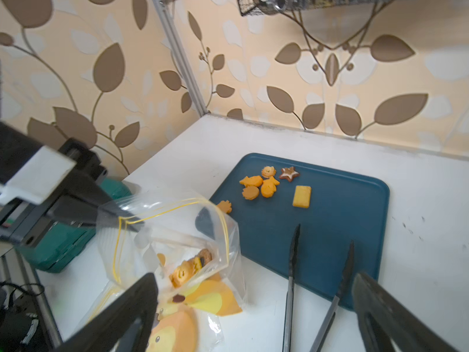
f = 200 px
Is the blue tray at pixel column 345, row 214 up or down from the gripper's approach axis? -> down
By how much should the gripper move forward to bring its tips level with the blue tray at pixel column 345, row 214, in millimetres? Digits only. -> 264
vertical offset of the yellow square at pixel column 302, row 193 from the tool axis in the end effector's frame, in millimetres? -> down: 153
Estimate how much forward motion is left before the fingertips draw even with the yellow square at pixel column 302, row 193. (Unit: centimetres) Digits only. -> 32.2
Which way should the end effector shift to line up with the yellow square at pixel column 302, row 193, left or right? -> right
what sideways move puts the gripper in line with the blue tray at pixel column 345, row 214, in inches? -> right: 7.5
